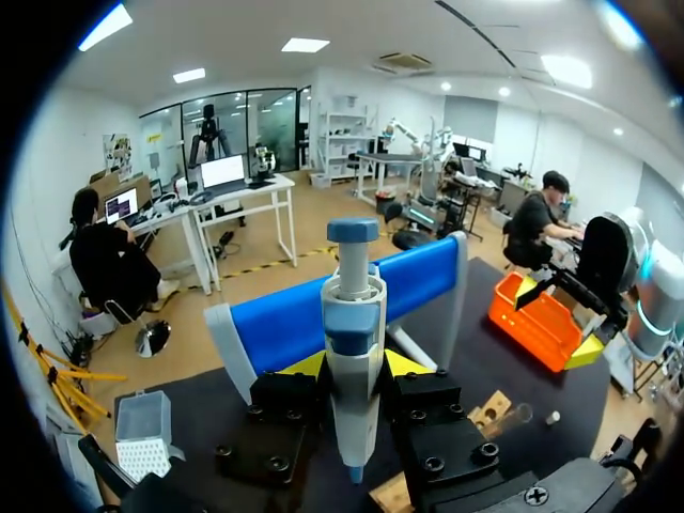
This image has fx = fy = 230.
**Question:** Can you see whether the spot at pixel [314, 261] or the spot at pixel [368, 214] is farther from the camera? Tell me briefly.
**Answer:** The spot at pixel [368, 214] is deeper.

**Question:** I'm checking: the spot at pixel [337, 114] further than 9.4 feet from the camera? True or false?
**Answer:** True

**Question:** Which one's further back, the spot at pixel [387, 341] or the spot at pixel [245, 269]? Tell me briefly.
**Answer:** The spot at pixel [245, 269], I'd say.

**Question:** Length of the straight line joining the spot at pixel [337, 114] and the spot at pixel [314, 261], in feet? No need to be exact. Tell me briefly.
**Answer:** approx 11 feet

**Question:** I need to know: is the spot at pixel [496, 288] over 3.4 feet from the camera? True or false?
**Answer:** False

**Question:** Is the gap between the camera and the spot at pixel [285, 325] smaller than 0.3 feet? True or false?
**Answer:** False

